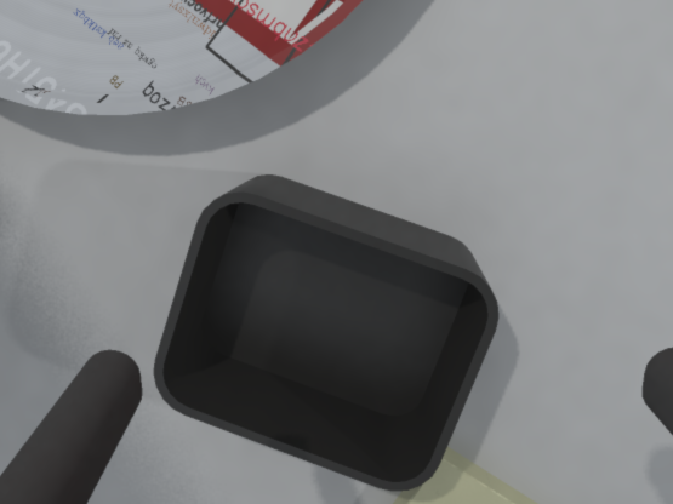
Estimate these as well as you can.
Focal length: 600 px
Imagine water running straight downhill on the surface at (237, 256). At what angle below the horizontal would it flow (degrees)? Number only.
0

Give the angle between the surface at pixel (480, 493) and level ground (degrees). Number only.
1

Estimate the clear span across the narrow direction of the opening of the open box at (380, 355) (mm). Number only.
71

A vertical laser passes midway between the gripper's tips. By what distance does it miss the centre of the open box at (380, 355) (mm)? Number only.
33

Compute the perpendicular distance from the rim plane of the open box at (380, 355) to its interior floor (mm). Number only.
41

